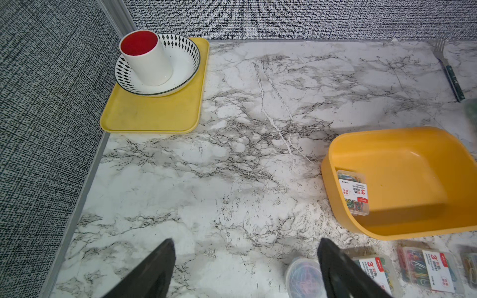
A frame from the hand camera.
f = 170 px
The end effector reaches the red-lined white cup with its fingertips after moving 23 centimeters left, 11 centimeters up and 36 centimeters forward.
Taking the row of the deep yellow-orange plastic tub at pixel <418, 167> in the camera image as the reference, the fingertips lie below it.
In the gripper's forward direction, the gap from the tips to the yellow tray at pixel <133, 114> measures 31 centimeters.
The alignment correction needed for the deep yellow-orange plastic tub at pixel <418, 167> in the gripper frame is 35 centimeters right and 9 centimeters down.
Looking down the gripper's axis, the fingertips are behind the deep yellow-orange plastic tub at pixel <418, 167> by 22 centimeters.
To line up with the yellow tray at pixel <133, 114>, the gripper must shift left.
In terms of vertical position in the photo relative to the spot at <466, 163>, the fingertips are further down.
